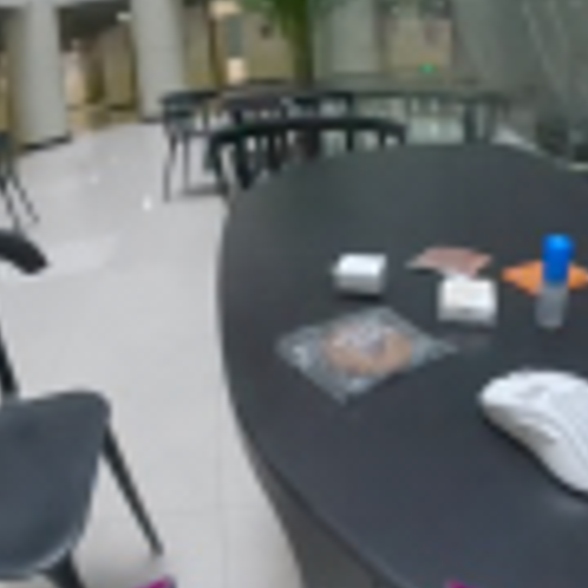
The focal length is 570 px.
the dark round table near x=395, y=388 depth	16 inches
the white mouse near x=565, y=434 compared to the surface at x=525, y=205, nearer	The white mouse near x=565, y=434
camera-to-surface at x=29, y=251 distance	36 inches
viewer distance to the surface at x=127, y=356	83 inches
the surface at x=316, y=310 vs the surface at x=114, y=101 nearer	The surface at x=316, y=310
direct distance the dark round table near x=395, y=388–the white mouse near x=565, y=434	5 inches
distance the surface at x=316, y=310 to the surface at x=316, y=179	23 inches
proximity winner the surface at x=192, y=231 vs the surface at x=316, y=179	The surface at x=316, y=179
